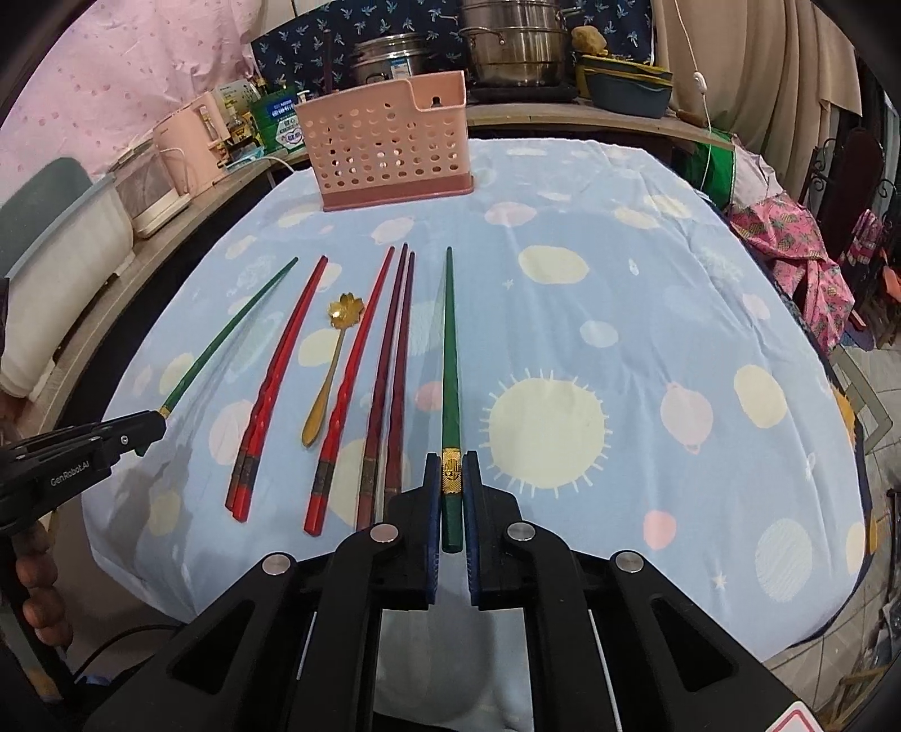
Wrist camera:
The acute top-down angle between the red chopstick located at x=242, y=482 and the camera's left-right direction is 82 deg.
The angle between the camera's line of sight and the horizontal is 51 deg.
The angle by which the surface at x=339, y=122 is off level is 89 deg.
